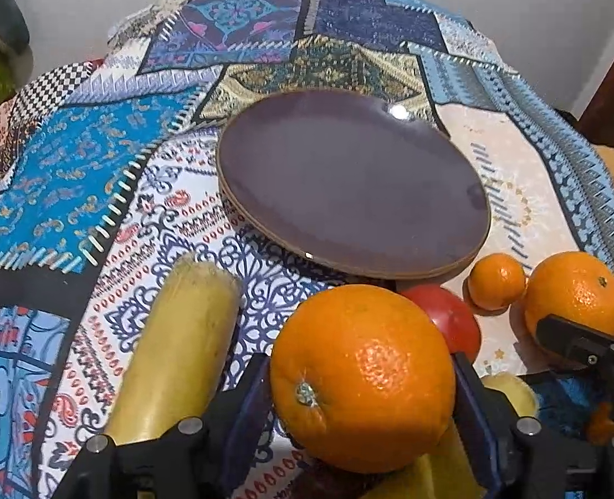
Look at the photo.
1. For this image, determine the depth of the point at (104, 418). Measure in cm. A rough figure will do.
12 cm.
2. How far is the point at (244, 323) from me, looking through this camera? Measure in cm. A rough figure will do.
16 cm.
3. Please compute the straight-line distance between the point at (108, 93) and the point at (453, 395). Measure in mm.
458 mm.
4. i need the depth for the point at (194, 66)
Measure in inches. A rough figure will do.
14 in.
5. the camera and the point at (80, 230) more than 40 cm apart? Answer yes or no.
No.
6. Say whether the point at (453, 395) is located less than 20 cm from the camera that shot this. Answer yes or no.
Yes.
